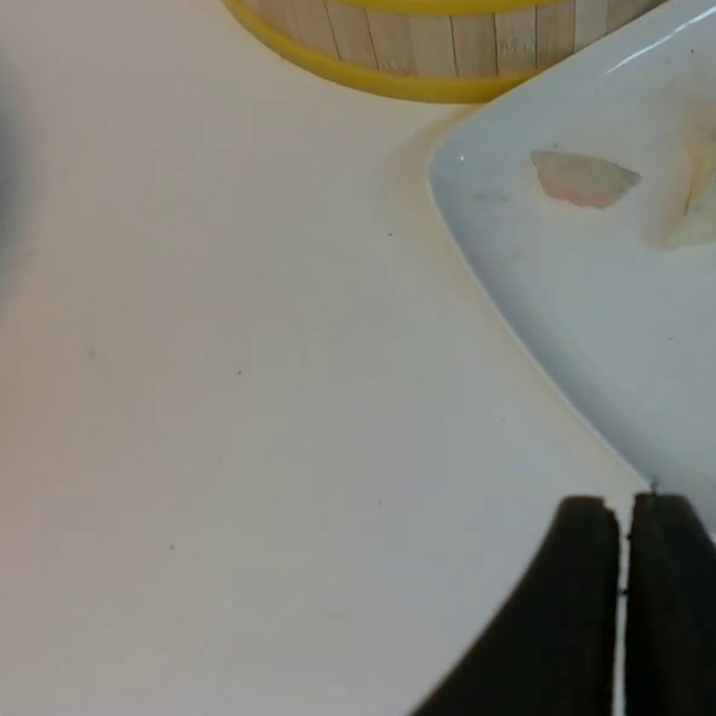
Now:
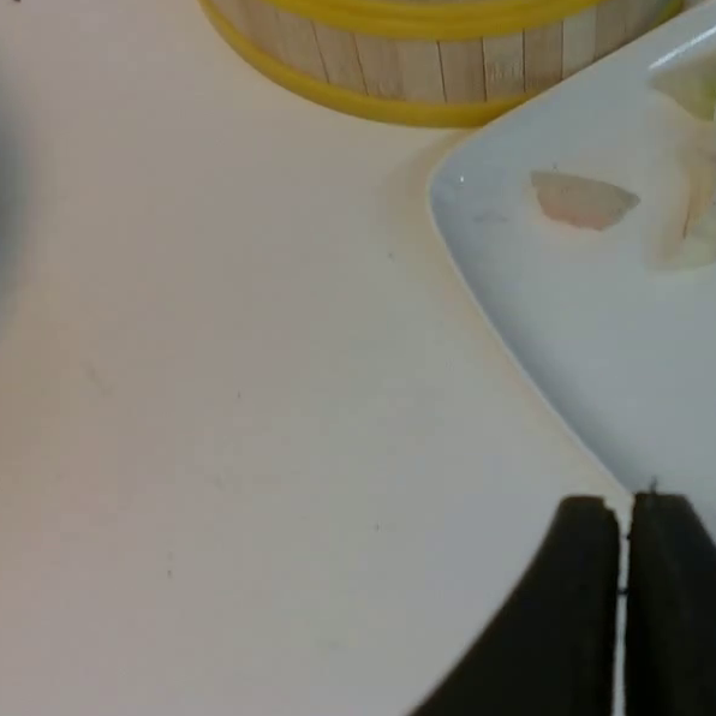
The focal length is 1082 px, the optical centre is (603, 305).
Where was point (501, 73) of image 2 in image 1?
[513, 48]
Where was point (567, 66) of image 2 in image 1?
[579, 41]
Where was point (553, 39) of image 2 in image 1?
[565, 13]
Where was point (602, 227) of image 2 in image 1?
[604, 206]
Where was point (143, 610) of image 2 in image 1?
[155, 584]
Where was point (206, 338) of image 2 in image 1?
[214, 316]
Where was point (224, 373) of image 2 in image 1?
[232, 350]
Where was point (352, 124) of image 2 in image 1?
[357, 103]
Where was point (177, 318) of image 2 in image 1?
[185, 297]
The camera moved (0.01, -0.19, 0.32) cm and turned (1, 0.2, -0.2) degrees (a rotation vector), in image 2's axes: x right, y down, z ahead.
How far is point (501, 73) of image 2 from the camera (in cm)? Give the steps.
In image 1: (513, 48)
Lens distortion: small
Without the rotation = (513, 48) rotated by (-1, -0.2, 0.2) degrees = (510, 67)
Shift in x = 510 - 501 = 9 px, too small to triangulate
Depth ~ 48.2 cm
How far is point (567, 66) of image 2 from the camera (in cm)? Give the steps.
In image 1: (579, 41)
Lens distortion: small
Without the rotation = (579, 41) rotated by (-1, -0.2, 0.2) degrees = (576, 61)
Shift in x = 576 - 567 = 9 px, too small to triangulate
Depth ~ 49.8 cm
